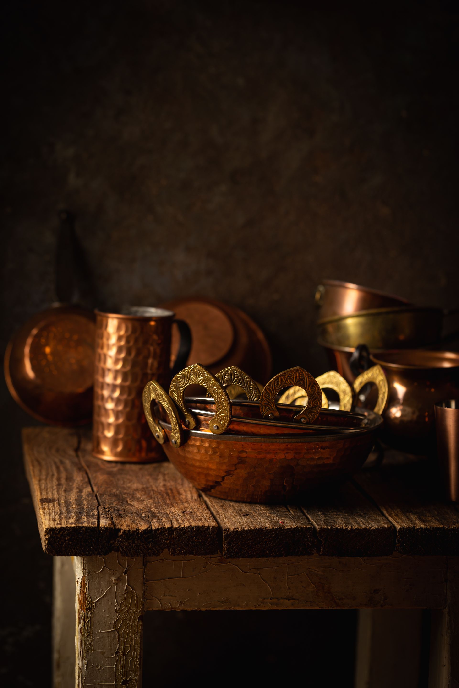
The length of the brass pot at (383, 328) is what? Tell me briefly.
About 0.128 metres, I think.
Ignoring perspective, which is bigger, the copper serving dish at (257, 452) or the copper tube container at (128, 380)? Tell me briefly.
The bigger one is the copper serving dish.
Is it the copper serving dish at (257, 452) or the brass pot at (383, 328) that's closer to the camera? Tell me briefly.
The copper serving dish is closer.
